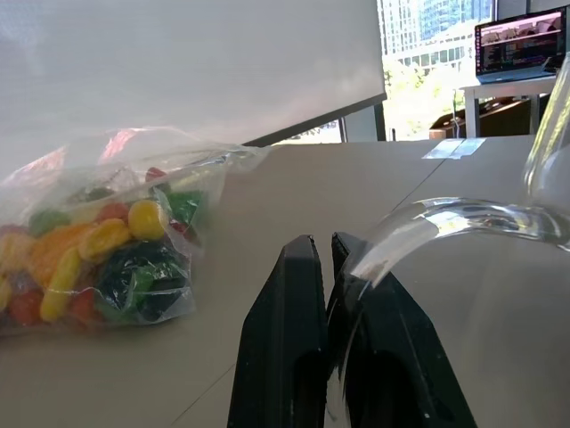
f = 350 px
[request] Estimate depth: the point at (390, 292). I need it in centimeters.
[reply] 7.0 centimeters
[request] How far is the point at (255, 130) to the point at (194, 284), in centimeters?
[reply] 64.8 centimeters
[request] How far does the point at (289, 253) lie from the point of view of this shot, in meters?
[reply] 0.080 meters
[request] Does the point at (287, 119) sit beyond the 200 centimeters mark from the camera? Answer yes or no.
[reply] No
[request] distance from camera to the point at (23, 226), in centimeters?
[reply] 28.4 centimeters
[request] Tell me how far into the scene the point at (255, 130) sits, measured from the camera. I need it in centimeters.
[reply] 86.3 centimeters
